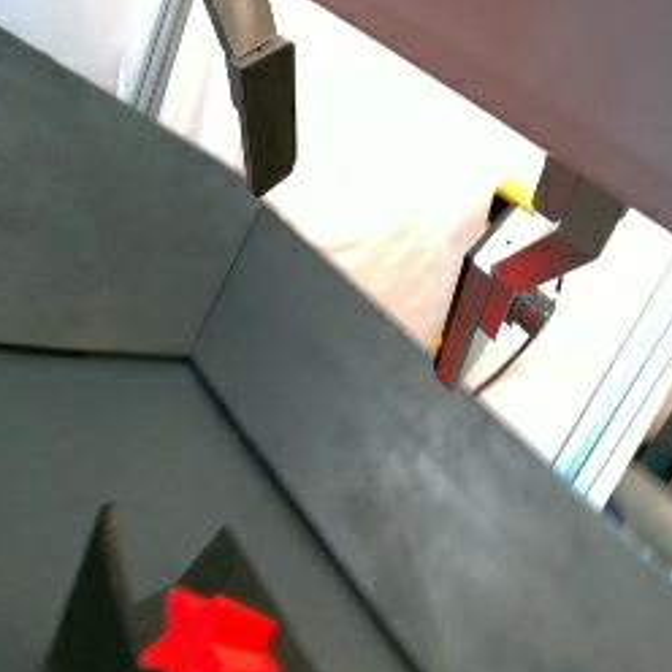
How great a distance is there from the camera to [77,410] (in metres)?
0.34

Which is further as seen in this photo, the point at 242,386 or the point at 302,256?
the point at 302,256

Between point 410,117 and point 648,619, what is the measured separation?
509 mm

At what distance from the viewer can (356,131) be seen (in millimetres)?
645

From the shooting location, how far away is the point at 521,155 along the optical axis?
547 mm

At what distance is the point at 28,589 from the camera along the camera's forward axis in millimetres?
221

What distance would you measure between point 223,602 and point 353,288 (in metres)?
0.40

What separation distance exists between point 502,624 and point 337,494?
0.532 feet

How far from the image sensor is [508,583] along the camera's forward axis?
1.207 feet

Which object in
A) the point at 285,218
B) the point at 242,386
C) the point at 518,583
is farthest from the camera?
the point at 285,218

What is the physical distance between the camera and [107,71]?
877 mm

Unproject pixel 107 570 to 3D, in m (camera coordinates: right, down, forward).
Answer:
(-0.101, 0.078, 0.182)

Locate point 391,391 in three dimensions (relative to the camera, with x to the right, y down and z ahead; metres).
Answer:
(0.060, 0.045, 0.463)

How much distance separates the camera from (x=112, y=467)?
315 mm

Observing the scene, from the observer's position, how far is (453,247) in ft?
1.87

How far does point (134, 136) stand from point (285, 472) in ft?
1.03

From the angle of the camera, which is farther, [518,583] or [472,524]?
[472,524]

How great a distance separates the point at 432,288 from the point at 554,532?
27.3 cm

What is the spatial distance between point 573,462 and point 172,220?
49.0 cm

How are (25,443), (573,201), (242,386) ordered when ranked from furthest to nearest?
(242,386) > (25,443) > (573,201)

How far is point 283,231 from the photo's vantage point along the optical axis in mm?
590

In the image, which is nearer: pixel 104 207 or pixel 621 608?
pixel 621 608

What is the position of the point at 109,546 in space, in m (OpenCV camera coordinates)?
(-0.101, 0.071, 0.185)
